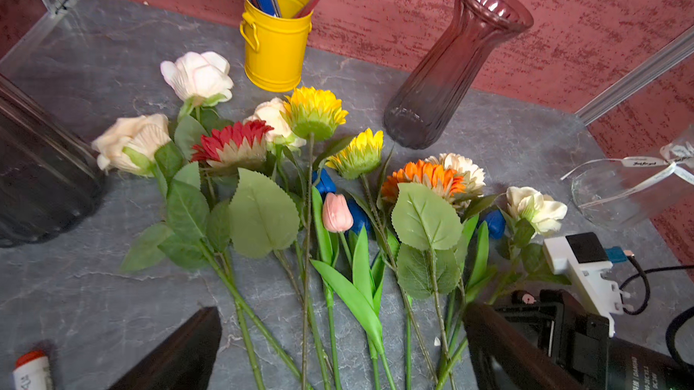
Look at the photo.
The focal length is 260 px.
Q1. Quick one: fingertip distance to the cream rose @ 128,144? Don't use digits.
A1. Twenty-seven centimetres

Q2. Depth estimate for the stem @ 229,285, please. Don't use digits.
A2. Twenty-five centimetres

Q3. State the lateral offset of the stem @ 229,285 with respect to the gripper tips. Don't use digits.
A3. Eleven centimetres to the left

